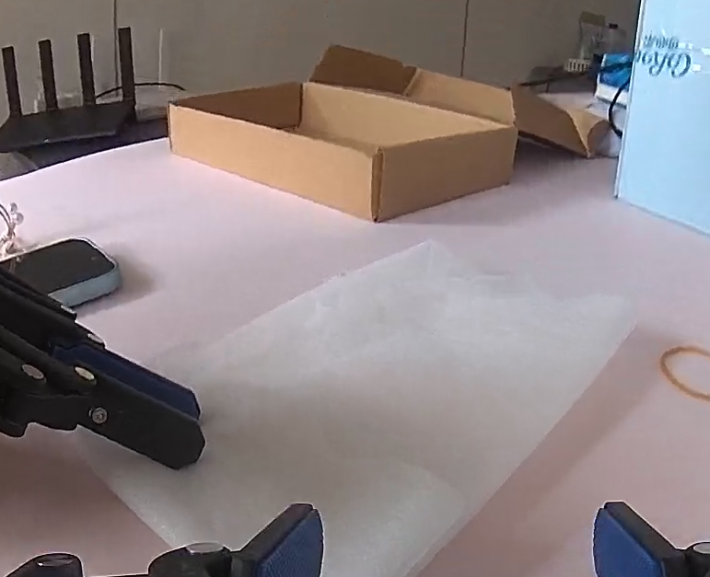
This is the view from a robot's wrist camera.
Operator: I'm trying to figure out if the spot at pixel (119,519) or the spot at pixel (60,136) is closer to the camera. Which?
Robot: the spot at pixel (119,519)
Operator: Compute the depth difference, the spot at pixel (330,328) minus the spot at pixel (323,499). Measure in m. Round it.
Robot: 0.11 m
Operator: which is deeper the spot at pixel (545,228) or the spot at pixel (160,515)
Robot: the spot at pixel (545,228)
Operator: what is distance of the spot at pixel (643,86) to the camera
Measure in m. Round it.
Robot: 0.49 m
